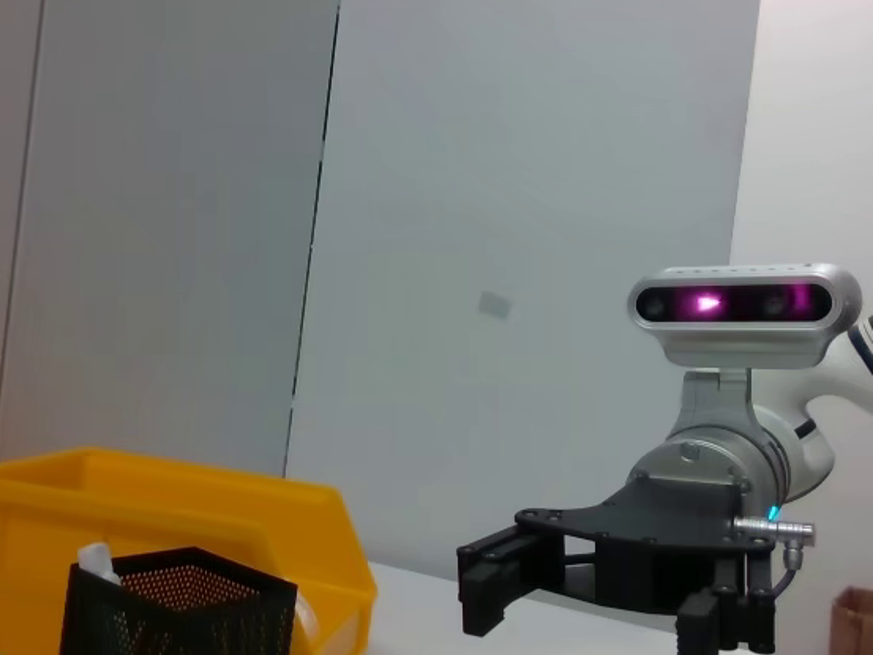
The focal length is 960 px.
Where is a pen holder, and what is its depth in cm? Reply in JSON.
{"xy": [179, 628], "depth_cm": 37.1}
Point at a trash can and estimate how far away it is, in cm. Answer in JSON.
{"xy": [147, 510], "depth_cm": 50.0}
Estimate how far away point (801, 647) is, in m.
2.56
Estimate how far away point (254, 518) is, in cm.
62.3
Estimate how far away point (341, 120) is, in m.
0.98
